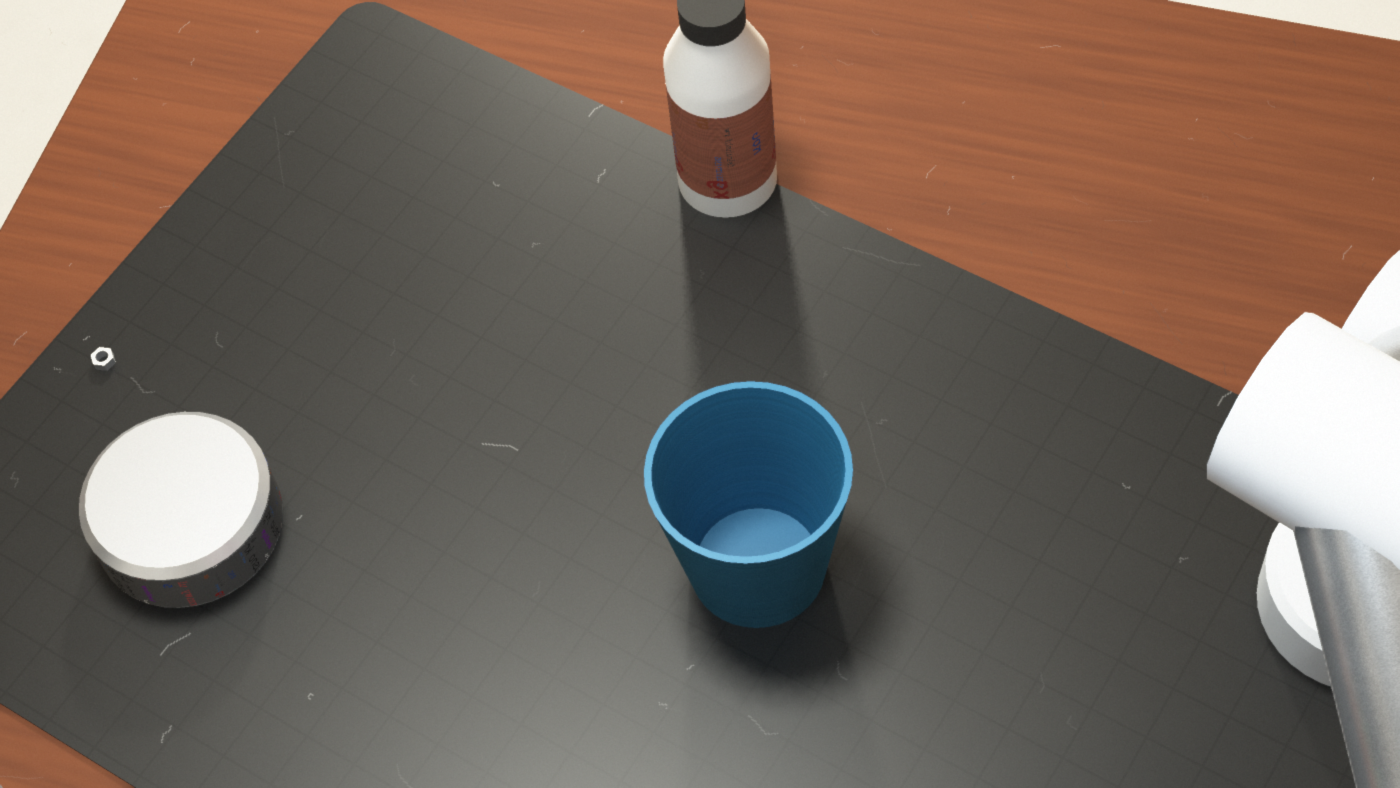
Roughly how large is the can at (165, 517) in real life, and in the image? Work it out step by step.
Real span ~ 8.3 cm
Endpoints: (94, 553), (268, 466)
Span in pixels = sqrt((268 - 94)**2 + (553 - 466)**2) = 195 px
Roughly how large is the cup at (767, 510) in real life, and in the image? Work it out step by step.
Real span ~ 10.1 cm
Endpoints: (705, 391), (814, 598)
Span in pixels = sqrt((814 - 705)**2 + (598 - 391)**2) = 234 px
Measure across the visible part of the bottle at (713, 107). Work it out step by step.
Real span ~ 4.7 cm
Endpoints: (669, 110), (772, 104)
Span in pixels = sqrt((772 - 669)**2 + (110 - 104)**2) = 103 px
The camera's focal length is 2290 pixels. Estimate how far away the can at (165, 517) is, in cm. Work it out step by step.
Depth = focal length * real span / span in pixels = 2290 * 8.3 / 195 = 97.5 cm
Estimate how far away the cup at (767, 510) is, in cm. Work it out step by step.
Depth = focal length * real span / span in pixels = 2290 * 10.1 / 234 = 98.8 cm
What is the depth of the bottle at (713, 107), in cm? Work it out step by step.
Depth = focal length * real span / span in pixels = 2290 * 4.7 / 103 = 104.5 cm
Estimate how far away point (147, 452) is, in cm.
102.0
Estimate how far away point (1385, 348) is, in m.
0.760
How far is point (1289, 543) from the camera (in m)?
0.958
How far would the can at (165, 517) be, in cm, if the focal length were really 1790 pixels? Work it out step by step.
Depth = focal length * real span / span in pixels = 1790 * 8.3 / 195 = 76.2 cm
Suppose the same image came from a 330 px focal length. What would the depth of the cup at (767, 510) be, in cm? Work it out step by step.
Depth = focal length * real span / span in pixels = 330 * 10.1 / 234 = 14.2 cm
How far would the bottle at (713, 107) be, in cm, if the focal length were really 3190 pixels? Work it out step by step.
Depth = focal length * real span / span in pixels = 3190 * 4.7 / 103 = 145.6 cm
